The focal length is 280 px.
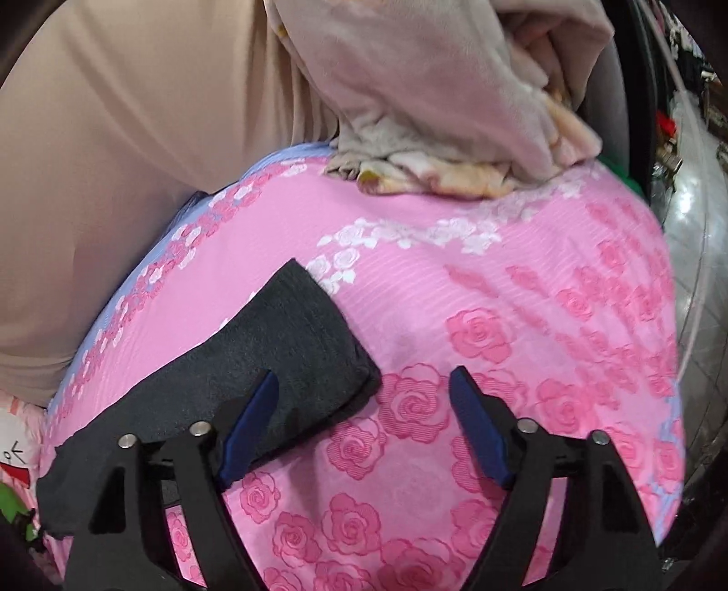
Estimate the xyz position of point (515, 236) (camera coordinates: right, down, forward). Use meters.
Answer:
(0.142, -0.056, 0.228)

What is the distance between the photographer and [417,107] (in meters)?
0.239

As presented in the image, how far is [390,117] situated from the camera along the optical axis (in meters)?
0.285

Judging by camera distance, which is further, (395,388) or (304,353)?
(304,353)

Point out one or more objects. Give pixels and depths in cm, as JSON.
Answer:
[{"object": "crumpled beige blanket", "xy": [455, 113], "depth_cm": 21.9}, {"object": "sheet", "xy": [500, 296], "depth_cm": 16.3}, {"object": "pants", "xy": [291, 345], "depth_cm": 17.4}]

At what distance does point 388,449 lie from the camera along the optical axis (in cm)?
11.7

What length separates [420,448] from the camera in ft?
0.365

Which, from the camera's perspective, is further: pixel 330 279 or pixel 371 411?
pixel 330 279

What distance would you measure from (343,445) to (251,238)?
0.243 meters

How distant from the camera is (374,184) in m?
0.303

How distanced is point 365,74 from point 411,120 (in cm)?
7.7

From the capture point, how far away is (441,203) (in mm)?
283

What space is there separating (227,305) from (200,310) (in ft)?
0.141

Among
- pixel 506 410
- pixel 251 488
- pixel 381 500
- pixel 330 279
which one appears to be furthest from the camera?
pixel 330 279

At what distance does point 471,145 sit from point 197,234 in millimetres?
403

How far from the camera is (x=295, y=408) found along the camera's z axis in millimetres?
144

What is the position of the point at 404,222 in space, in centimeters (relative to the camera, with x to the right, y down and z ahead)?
(4.0, -7.2, 26.0)

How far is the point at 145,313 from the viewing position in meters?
0.315
